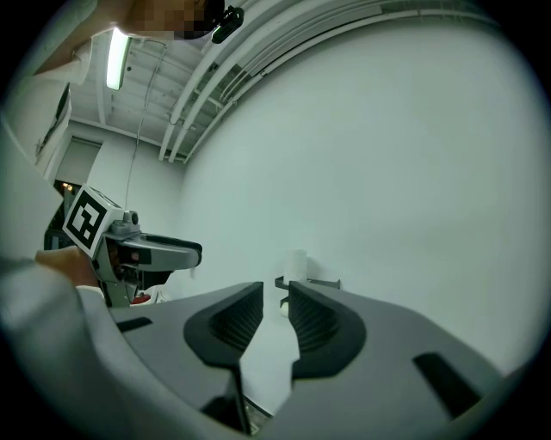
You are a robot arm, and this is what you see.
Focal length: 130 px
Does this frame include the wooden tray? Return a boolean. false
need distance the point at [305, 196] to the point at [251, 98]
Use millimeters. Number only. 1048
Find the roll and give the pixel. [295, 265]
